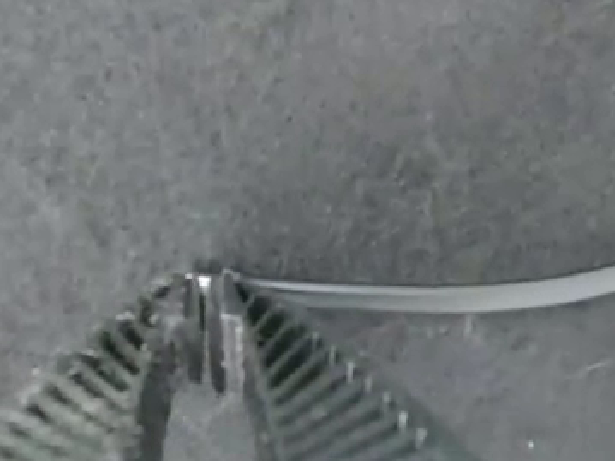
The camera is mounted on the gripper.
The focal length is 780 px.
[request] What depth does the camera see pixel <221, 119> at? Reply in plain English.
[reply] From the lens, pixel <221, 119> is about 5.0 inches away.
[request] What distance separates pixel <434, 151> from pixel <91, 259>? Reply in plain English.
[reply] The direct distance between pixel <434, 151> and pixel <91, 259> works out to 2.4 inches.
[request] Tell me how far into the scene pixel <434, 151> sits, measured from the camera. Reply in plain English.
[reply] The photo places pixel <434, 151> at a depth of 5.2 inches.
